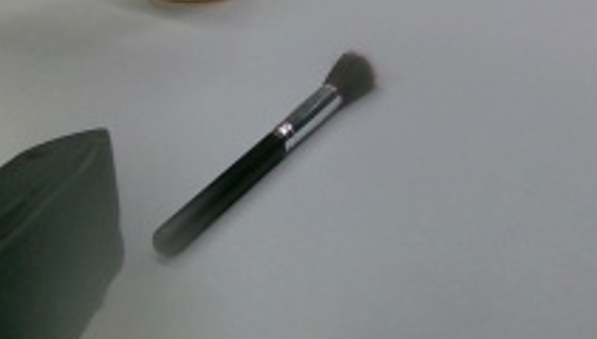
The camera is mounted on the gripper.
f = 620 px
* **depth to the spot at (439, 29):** 37.0 cm.
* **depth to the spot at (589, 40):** 33.5 cm.
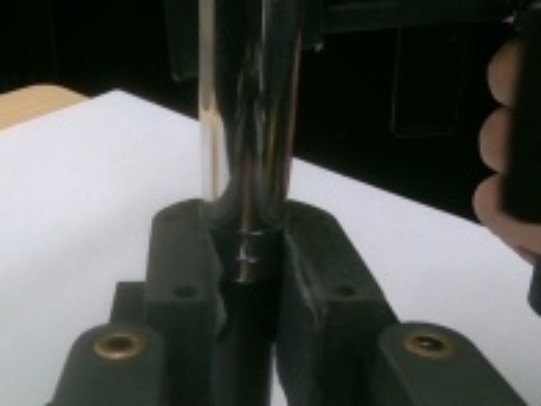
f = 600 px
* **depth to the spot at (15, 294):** 31.4 cm.
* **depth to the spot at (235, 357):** 9.2 cm.
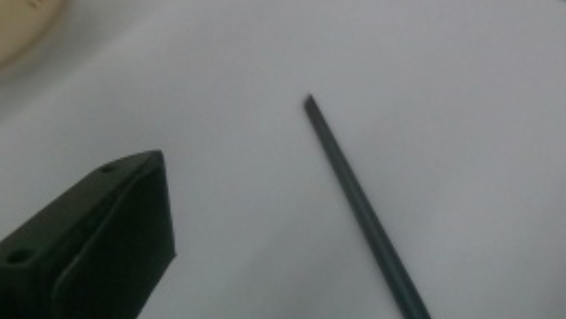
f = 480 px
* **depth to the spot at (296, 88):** 20.2 cm.
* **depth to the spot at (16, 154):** 19.6 cm.
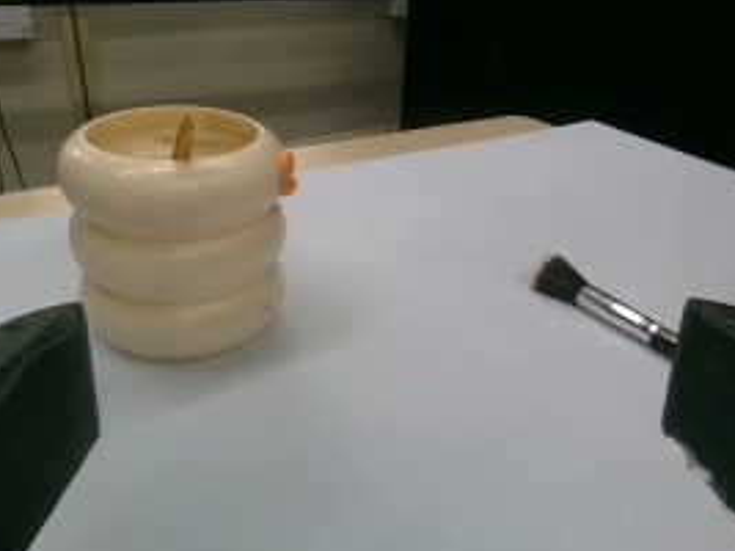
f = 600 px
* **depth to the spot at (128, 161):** 23.5 cm.
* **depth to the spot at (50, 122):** 135.8 cm.
